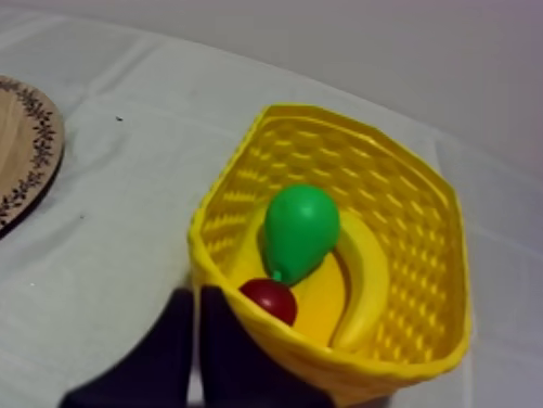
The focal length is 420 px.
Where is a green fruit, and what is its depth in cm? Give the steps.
Position in the image: (301, 217)
Endpoints: (302, 185), (302, 278)
Apparent size = 278 - 185 = 93 px
Actual size: about 7.3 cm
Distance = focal length * actual size / apparent size = 420 * 7.3 / 93 = 33.0 cm
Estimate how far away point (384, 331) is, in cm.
29.8
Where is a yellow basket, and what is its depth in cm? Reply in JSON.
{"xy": [309, 147], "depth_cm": 34.9}
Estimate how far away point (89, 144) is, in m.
0.409
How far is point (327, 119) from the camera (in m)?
0.334
